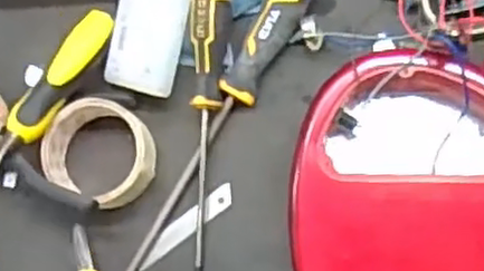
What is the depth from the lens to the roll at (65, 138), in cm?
65.3
